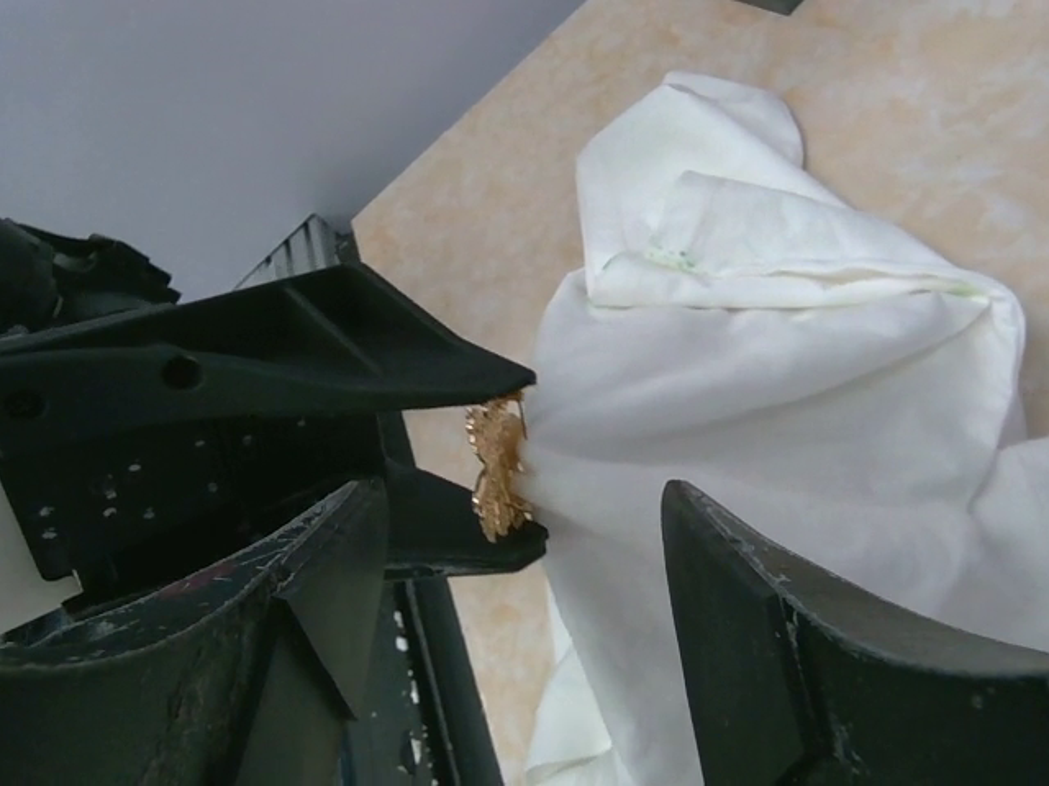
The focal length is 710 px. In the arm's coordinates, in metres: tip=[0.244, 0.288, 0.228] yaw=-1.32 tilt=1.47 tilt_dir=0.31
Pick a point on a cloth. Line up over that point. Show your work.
Cloth: at (776, 359)
Going straight down, the gripper lands at: (799, 681)
Offset right in the picture ≈ 0.030 m (measured in the arm's xy plane; from this camera angle, the point appears left of the landing spot)
Offset up in the picture ≈ 0.124 m
Picture right, in the arm's axes = (cos(yaw), sin(yaw)) = (cos(-1.32), sin(-1.32)) = (0.248, -0.969)
Picture up, in the arm's axes = (-sin(yaw), cos(yaw)) = (0.969, 0.248)
Move = offset right × picture right + offset up × picture up = 0.030 × (0.248, -0.969) + 0.124 × (0.969, 0.248) = (0.128, 0.002) m
Target = tip + move = (0.244, 0.288) + (0.128, 0.002) = (0.372, 0.290) m
Length of the move = √(0.128² + 0.002²) = 0.128 m
Lined up to begin with (within 0.02 m)? 0.128 ≥ 0.02, so no
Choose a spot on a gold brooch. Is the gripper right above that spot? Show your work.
Gold brooch: at (495, 426)
Going straight down, the gripper lands at: (799, 681)
Offset right in the picture ≈ -0.010 m
Offset up in the picture ≈ 0.022 m
Picture right, in the arm's axes = (cos(yaw), sin(yaw)) = (cos(-1.32), sin(-1.32)) = (0.248, -0.969)
Picture up, in the arm's axes = (-sin(yaw), cos(yaw)) = (0.969, 0.248)
Move = offset right × picture right + offset up × picture up = -0.010 × (0.248, -0.969) + 0.022 × (0.969, 0.248) = (0.019, 0.015) m
Target = tip + move = (0.244, 0.288) + (0.019, 0.015) = (0.263, 0.303) m
Length of the move = √(0.019² + 0.015²) = 0.024 m
Lined up (within 0.02 m)? 0.024 ≥ 0.02, so no
